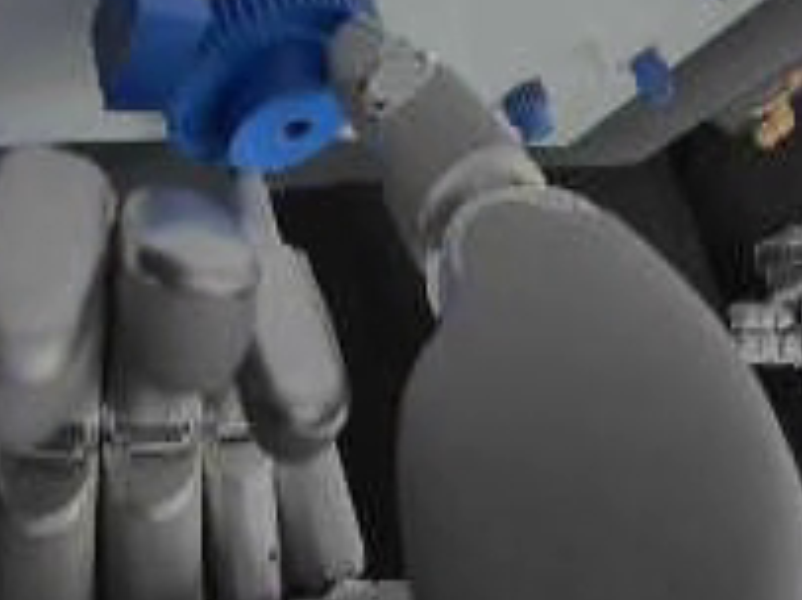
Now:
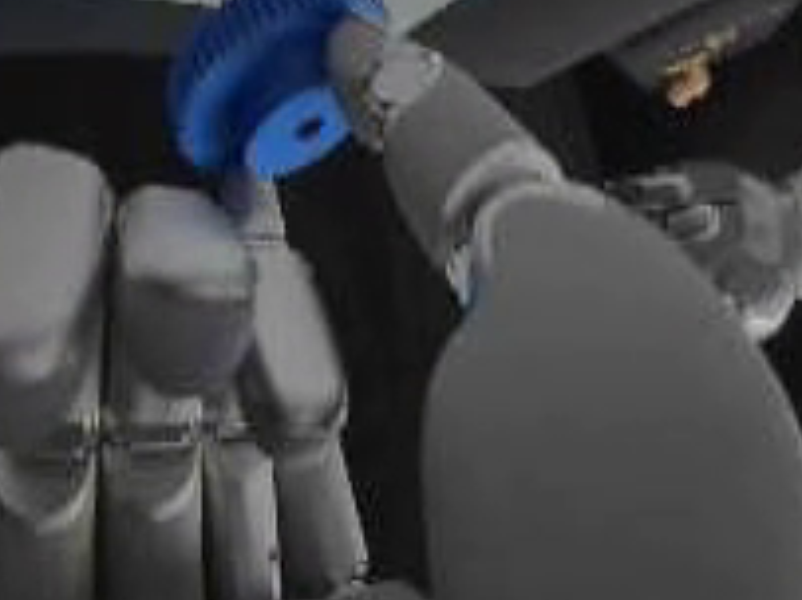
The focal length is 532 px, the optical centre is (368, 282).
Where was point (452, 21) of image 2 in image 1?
[607, 122]
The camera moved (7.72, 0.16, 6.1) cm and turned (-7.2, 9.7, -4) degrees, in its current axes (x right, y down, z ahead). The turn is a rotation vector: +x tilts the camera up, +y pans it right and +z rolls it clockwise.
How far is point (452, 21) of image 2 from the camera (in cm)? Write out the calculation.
In image 1: (607, 122)
Lens distortion: too large to triangulate
Depth ≈ 35.8 cm
